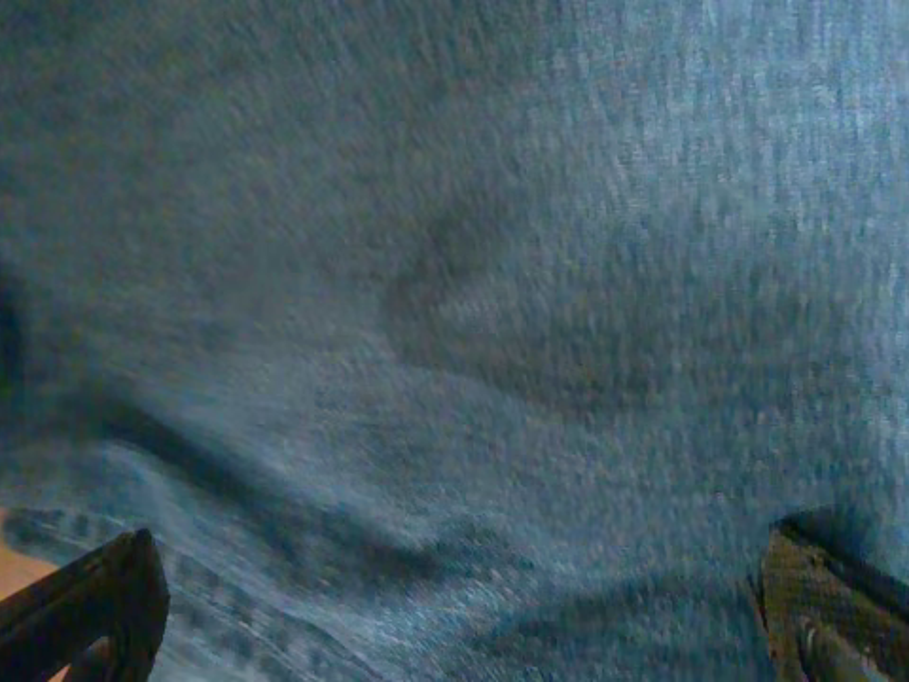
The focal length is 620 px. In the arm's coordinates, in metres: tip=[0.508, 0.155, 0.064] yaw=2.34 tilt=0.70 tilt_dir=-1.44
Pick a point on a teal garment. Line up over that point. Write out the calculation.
Teal garment: pixel (463, 277)
Where the gripper would land: (521, 524)
Gap right in the image ≈ -0.008 m
Gap up in the image ≈ 0.044 m
Image right, in the arm's axes = (cos(yaw), sin(yaw)) = (cos(2.34), sin(2.34)) = (-0.696, 0.718)
Image up, in the arm's axes = (-sin(yaw), cos(yaw)) = (-0.718, -0.696)
Move = gap right · image right + gap up · image up = -0.008 · (-0.696, 0.718) + 0.044 · (-0.718, -0.696) = (-0.026, -0.036) m
New position = tip + move = (0.508, 0.155) + (-0.026, -0.036) = (0.482, 0.119) m
Length of the move = √((-0.026)² + (-0.036)²) = 0.044 m
Lined up before moving (within 0.02 m)? 0.044 ≥ 0.02, so no
